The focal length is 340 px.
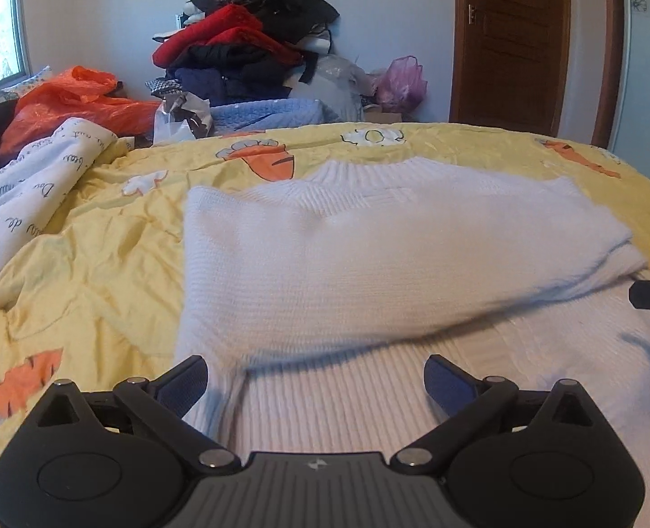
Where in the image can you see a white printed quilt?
[19, 203]

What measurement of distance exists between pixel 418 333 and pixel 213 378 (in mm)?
114

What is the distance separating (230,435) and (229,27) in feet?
4.962

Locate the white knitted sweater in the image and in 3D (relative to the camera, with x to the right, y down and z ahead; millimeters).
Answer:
[366,257], at (28, -4, 231)

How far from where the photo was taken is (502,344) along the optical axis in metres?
0.182

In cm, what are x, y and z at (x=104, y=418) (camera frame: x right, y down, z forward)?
(-6.4, 4.4, 7.5)

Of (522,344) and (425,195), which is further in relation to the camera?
(425,195)

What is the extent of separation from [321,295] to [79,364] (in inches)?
6.69

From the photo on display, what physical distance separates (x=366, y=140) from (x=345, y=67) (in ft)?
4.287

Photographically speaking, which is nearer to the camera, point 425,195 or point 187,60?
point 425,195

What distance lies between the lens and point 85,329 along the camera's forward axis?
197 millimetres

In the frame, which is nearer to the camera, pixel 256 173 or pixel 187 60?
pixel 256 173

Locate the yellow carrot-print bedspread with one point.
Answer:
[96,266]

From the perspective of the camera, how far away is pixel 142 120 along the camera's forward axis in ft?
1.919

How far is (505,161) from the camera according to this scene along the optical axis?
41.0cm

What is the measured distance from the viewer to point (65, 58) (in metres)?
1.472

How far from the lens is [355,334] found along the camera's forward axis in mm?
179

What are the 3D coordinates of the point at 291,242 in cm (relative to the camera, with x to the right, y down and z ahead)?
(-2.4, -1.6, 24.2)

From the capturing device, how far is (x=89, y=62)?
65.23 inches

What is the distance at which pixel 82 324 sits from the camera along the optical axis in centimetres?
20.1
